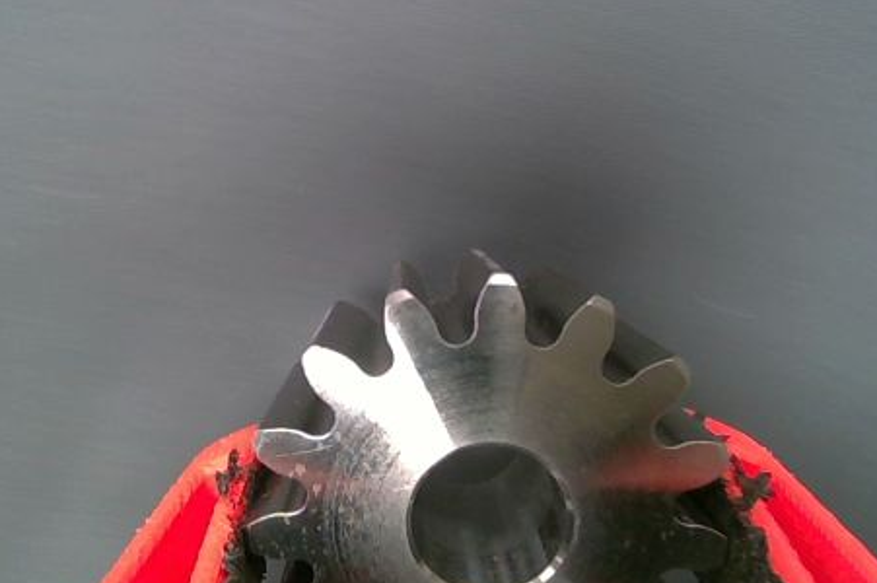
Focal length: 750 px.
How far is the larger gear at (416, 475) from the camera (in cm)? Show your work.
Real size ≈ 4.3 cm
Edges: (270, 417), (660, 573)
Size in the image = √((660 − 270)² + (573 − 417)²) = 420 px
Depth = focal length × real size ÷ size in the image = 750 × 4.3 ÷ 420 = 7.7 cm
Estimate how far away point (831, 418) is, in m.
0.123
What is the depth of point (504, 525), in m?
0.081
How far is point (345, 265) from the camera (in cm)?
10.8
